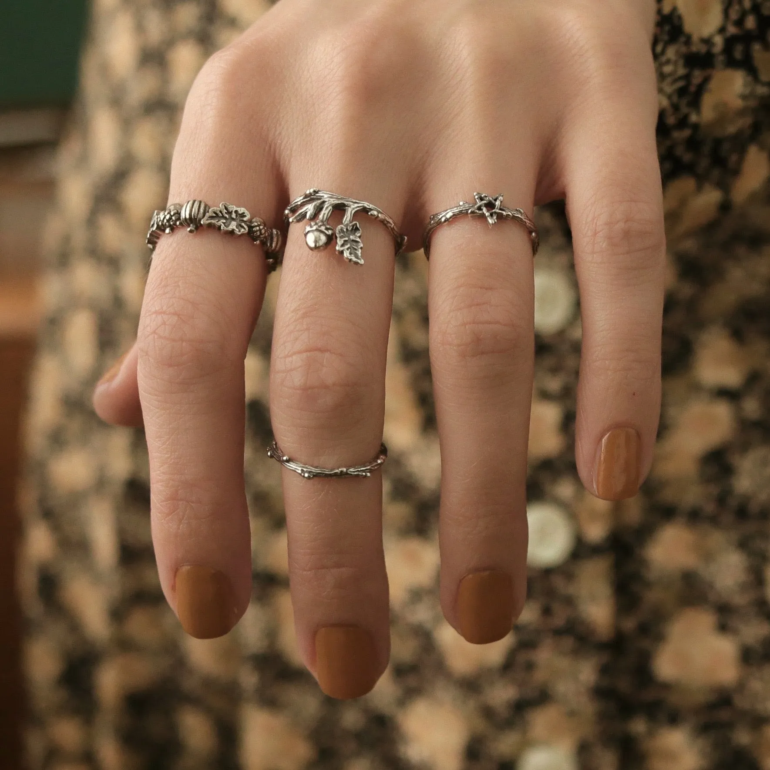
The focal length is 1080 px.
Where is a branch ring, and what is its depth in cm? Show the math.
Position in the image: (345, 232)
Edges: (286, 207), (405, 244)
Size in pixels = sqrt((405 - 286)^2 + (244 - 207)^2) = 125 px
Actual size: about 1.9 cm
Depth = focal length * actual size / size in pixels = 1080 * 1.9 / 125 = 16.4 cm
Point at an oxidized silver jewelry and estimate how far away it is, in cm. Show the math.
Position in the image: (216, 222)
Edges: (153, 214), (283, 239)
Size in pixels = sqrt((283 - 153)^2 + (239 - 214)^2) = 132 px
Actual size: about 2.1 cm
Depth = focal length * actual size / size in pixels = 1080 * 2.1 / 132 = 17.2 cm
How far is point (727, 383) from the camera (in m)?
0.228
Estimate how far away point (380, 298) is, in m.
0.170
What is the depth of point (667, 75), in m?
0.202
